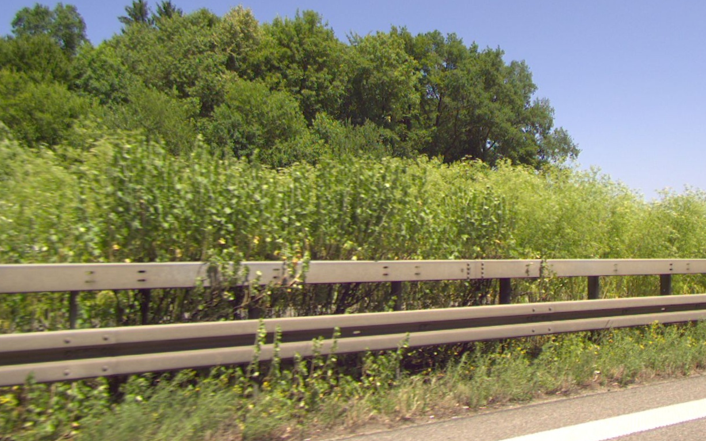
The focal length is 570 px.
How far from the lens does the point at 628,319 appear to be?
6064 mm

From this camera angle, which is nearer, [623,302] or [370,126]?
[623,302]

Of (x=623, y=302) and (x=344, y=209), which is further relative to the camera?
(x=623, y=302)

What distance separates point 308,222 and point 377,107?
1683 inches

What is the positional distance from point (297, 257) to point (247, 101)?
1212 inches

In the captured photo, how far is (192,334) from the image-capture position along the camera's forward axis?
4050 millimetres

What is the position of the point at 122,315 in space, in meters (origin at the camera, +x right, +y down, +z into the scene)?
(-1.80, 0.72, 4.54)

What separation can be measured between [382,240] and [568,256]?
3106 millimetres

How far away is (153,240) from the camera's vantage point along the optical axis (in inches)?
174

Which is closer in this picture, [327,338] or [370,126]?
[327,338]

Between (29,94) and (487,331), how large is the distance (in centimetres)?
3236

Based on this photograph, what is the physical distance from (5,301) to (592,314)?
5.44m

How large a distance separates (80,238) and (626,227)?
6.58 metres

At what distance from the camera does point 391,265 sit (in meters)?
5.02

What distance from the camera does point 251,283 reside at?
4.39 metres

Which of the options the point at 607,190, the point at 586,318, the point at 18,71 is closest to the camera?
the point at 586,318

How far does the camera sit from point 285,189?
16.9 feet

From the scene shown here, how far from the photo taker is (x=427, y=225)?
18.2ft

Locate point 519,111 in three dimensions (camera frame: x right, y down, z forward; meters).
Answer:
(20.23, -12.69, 67.63)

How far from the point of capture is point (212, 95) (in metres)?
37.5

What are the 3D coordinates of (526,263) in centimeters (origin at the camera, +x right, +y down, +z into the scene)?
(179, 43, 574)

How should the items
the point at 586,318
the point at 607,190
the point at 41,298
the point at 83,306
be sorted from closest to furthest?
the point at 41,298 < the point at 83,306 < the point at 586,318 < the point at 607,190

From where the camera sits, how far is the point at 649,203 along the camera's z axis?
7643 millimetres
